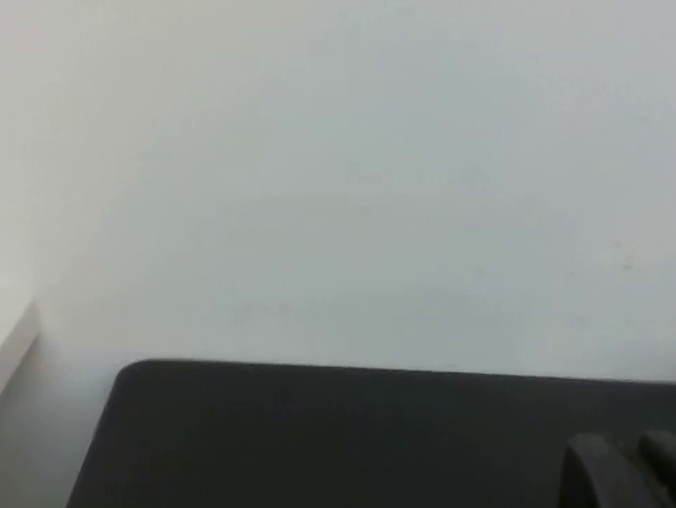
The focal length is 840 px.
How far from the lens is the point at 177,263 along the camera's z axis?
2.288 ft

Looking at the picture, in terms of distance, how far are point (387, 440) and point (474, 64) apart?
0.967 ft

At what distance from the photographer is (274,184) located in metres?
0.666

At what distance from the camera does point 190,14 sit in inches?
24.08

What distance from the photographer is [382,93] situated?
63.8 centimetres

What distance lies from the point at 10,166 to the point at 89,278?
11.1 cm

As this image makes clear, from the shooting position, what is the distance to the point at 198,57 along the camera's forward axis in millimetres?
624

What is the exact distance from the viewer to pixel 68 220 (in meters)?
0.677

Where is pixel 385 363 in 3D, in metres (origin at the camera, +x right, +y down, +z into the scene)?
(0.041, 0.096, 0.739)

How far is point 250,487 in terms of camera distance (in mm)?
587

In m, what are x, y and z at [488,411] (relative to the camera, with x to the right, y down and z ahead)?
(0.128, 0.134, 0.716)

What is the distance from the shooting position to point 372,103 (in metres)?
0.641

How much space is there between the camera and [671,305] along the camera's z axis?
72.2 centimetres

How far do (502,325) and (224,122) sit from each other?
293mm

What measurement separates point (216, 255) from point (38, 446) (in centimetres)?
25.8

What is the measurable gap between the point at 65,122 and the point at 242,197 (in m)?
0.146

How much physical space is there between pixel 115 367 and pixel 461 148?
355 mm

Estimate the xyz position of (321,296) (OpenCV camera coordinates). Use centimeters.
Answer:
(-1.4, 3.6, 71.2)
